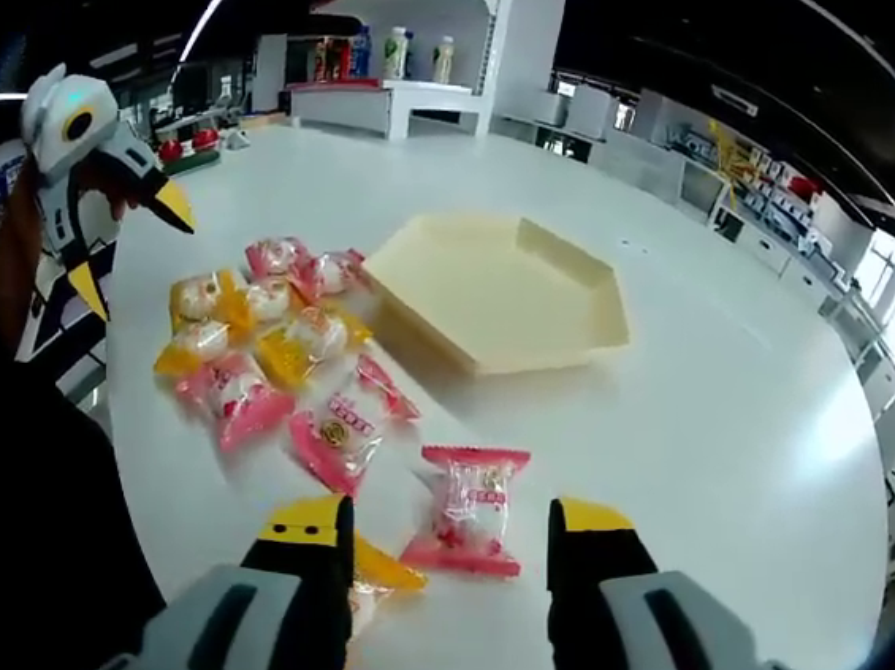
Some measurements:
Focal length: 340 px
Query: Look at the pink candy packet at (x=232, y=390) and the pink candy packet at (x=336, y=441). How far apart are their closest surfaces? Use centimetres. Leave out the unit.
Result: 1.0
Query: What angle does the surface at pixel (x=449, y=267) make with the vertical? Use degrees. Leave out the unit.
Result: 87
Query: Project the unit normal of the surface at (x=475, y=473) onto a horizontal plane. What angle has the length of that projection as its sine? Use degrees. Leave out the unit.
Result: 10
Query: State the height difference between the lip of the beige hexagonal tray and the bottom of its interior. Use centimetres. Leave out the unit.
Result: 2.8
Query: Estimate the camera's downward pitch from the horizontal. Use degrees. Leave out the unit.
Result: 43
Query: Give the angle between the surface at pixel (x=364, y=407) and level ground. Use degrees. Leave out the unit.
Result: 14
